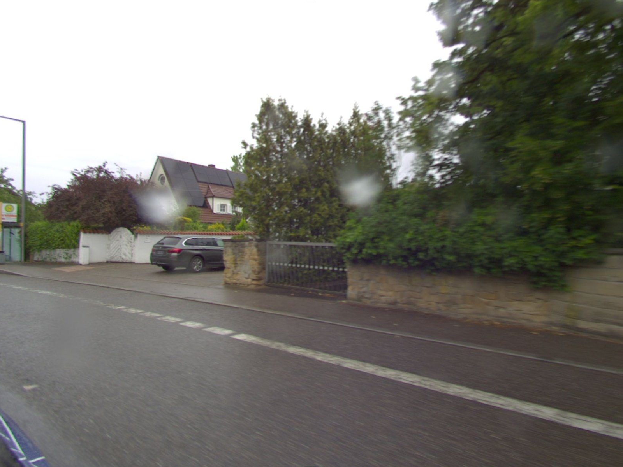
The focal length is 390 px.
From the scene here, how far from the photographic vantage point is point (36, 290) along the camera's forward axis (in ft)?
37.9

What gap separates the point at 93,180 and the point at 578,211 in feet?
74.2

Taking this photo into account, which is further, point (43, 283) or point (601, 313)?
point (43, 283)

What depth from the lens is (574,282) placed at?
5.43 metres

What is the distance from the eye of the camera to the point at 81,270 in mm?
17147

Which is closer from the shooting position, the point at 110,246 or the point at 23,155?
the point at 110,246

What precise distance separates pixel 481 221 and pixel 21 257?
85.9 feet

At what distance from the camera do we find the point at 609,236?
5.05m

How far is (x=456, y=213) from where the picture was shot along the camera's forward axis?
6.57 metres

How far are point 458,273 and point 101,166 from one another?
19.3m

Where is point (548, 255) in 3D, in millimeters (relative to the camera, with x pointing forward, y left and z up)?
(5462, -3342, -303)

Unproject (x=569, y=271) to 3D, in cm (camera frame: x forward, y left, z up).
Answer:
(541, -361, -52)

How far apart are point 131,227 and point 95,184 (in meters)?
3.60

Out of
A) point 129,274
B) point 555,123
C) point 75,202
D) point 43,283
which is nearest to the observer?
point 555,123

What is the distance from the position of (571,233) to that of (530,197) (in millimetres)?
947

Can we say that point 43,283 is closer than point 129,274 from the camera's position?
Yes

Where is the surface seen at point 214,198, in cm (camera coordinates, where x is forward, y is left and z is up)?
(4184, 1041, 368)

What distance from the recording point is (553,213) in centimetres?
545

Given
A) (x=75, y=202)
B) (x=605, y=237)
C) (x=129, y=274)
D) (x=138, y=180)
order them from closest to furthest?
1. (x=605, y=237)
2. (x=129, y=274)
3. (x=75, y=202)
4. (x=138, y=180)

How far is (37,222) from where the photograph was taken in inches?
997

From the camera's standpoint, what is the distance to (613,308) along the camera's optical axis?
498 centimetres

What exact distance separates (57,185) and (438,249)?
2219 cm

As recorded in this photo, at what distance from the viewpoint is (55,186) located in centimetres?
2148
